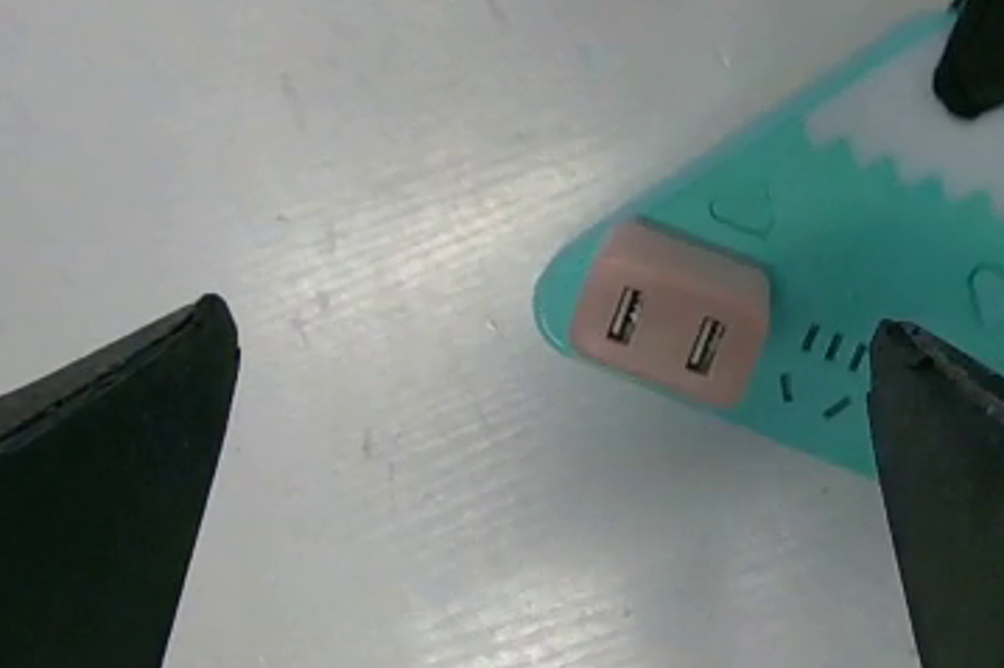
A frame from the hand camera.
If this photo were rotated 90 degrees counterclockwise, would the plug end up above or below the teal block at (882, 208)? below
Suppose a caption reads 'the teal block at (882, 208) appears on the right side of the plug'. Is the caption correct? yes
